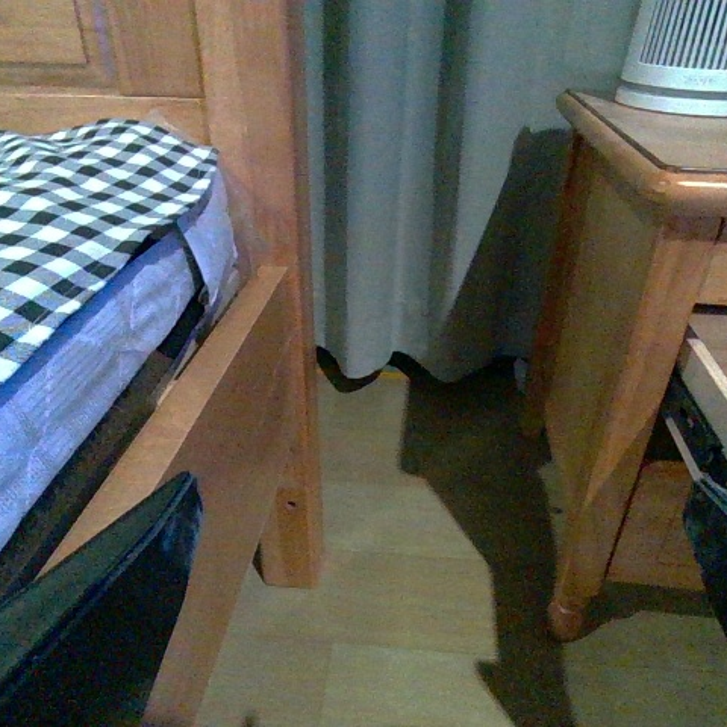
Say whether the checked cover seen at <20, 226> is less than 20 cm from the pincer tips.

no

